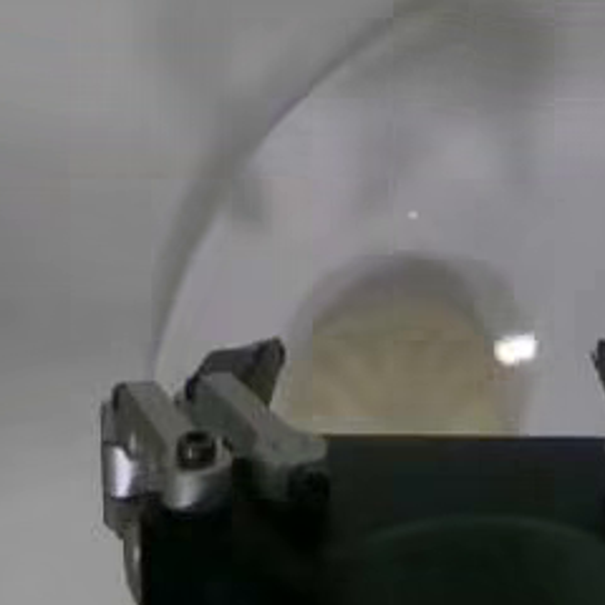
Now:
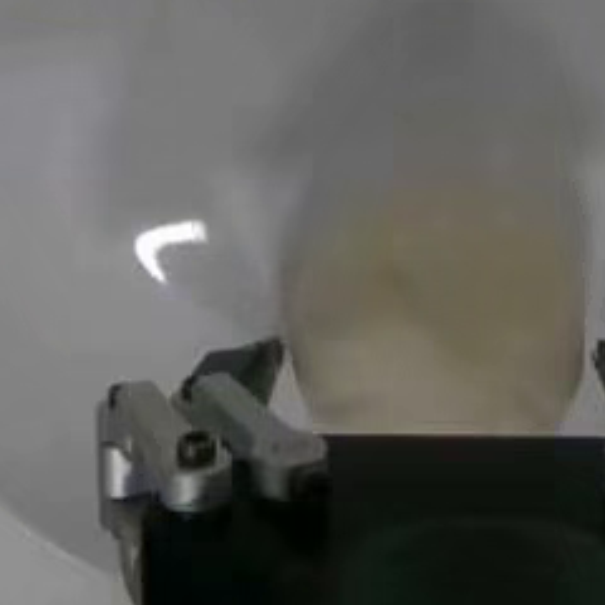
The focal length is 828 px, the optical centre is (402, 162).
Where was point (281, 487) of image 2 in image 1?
on the gripper
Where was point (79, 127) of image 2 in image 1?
hidden
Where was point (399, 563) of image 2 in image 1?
on the gripper
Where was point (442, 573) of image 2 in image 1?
on the gripper
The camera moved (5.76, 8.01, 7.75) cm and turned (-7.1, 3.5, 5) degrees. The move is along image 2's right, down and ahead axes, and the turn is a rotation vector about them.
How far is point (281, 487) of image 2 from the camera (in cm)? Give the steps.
Match in image 1: it moves with the camera, so can't triangulate
Depth by eye ≈ 14.3 cm
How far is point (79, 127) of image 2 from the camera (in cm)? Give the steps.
Match in image 1: hidden, so can't triangulate
Depth by eye ≈ 22.1 cm
